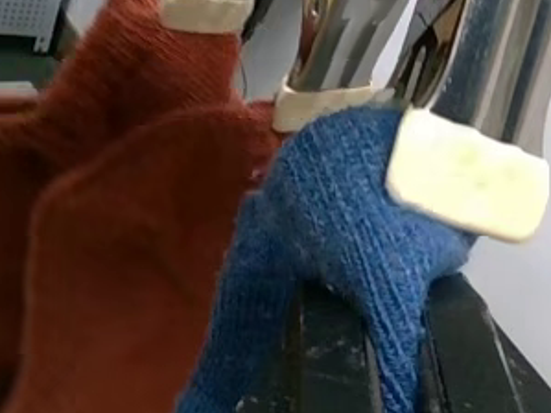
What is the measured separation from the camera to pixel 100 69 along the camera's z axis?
161 mm

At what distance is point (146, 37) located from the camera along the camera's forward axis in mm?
158

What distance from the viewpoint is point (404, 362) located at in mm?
72

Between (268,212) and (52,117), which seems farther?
(52,117)

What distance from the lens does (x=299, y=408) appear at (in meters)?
0.07

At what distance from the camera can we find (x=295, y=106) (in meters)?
0.15

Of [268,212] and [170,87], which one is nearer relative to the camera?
[268,212]

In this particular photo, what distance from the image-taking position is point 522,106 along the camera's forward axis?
0.08 metres

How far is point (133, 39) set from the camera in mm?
158

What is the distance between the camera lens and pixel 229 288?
0.300ft

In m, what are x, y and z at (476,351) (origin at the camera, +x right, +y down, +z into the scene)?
(0.020, 0.014, 0.071)

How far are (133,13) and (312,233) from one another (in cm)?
9.6

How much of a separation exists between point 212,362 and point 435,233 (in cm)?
3.4

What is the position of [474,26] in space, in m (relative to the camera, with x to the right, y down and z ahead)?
(0.023, -0.021, 0.081)

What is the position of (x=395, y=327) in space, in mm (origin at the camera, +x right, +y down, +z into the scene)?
(12, 12, 73)

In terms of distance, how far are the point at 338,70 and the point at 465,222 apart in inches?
3.01

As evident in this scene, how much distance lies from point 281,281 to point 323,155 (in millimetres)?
16

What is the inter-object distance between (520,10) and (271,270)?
42 mm

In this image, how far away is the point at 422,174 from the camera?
7.9cm

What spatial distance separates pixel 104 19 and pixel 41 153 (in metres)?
0.03
